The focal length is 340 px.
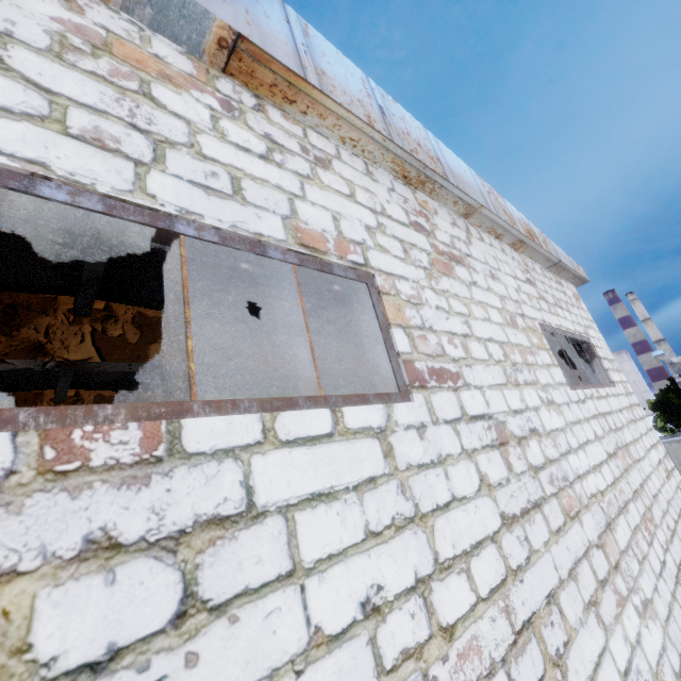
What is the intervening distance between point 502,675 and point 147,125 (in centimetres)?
353

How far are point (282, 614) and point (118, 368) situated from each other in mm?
5684

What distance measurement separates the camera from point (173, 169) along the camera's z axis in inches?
73.1

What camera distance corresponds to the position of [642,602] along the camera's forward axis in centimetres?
324

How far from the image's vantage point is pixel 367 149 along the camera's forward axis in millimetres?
3471

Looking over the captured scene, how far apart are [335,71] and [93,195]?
9.14 ft

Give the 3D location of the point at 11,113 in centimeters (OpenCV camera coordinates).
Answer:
(-138, -95, 143)

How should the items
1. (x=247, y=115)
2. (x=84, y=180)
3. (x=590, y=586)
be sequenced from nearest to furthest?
(x=84, y=180) < (x=247, y=115) < (x=590, y=586)

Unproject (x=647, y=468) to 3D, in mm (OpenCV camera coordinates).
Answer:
(4906, 2049, 5441)

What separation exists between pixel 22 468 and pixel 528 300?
5.77 m

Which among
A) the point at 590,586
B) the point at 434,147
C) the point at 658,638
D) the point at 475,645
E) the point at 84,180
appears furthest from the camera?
the point at 434,147

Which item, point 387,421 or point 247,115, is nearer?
point 387,421

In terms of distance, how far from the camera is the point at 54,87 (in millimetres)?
1607

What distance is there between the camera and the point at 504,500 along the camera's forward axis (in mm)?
2514

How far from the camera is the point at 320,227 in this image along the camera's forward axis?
2.51 m

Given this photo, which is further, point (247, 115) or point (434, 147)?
point (434, 147)

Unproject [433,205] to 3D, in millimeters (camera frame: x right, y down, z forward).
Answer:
(1179, -1705, 4312)

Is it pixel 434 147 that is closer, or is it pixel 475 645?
pixel 475 645

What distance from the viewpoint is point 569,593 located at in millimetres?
2535

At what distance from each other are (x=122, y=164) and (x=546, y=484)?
386 centimetres

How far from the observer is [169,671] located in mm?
1015

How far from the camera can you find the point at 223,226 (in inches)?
75.3

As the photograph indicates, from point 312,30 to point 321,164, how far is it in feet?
5.17
